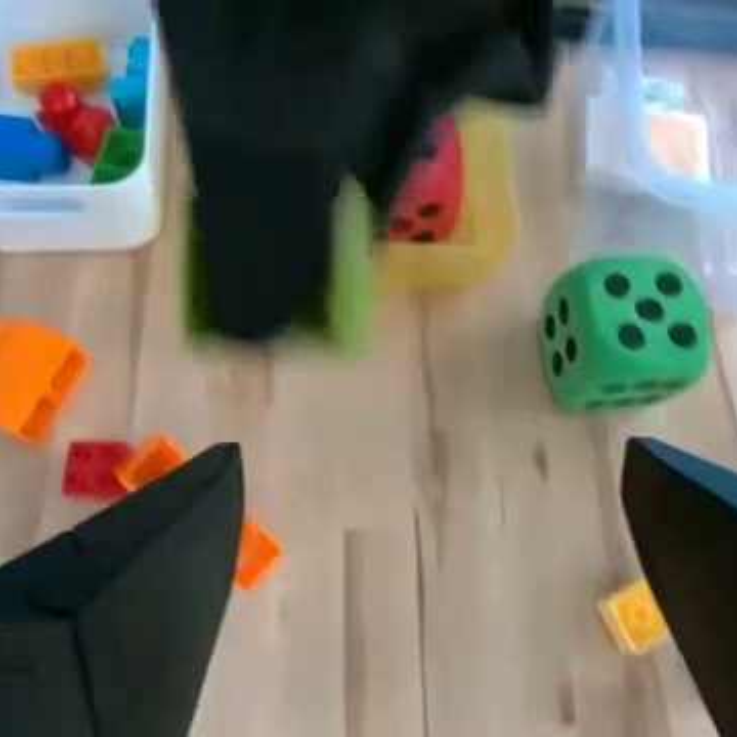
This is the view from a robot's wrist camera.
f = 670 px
Operator: Which half, bottom or top, does the green block at (123, 144) occupy after the frame is given a three-quarter turn anticlockwise?
A: top
B: bottom
Robot: A: top
Operator: In this photo, which edge of the red block at (95, 457) faces toward the green die at (623, 320): right or left?
A: right
B: left
Robot: A: right
Operator: If a tool must reach the green die at (623, 320) from the side not facing the red block at (95, 457), is that right or left, from the camera's view?
A: left
B: right
Robot: B: right
